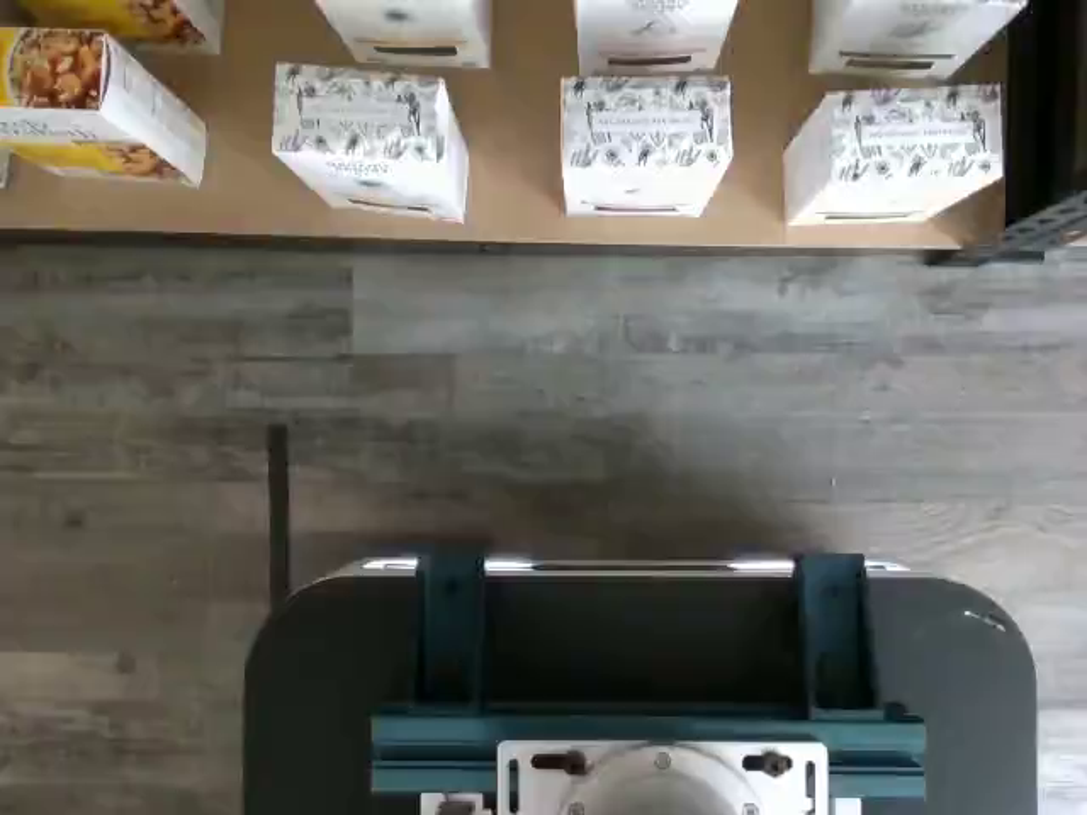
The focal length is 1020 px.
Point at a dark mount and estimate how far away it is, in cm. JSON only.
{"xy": [644, 678], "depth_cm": 64.9}
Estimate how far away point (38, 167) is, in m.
0.925
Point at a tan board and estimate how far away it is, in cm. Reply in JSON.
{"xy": [510, 197], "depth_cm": 91.2}
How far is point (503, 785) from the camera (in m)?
0.588
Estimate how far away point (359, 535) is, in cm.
98.6
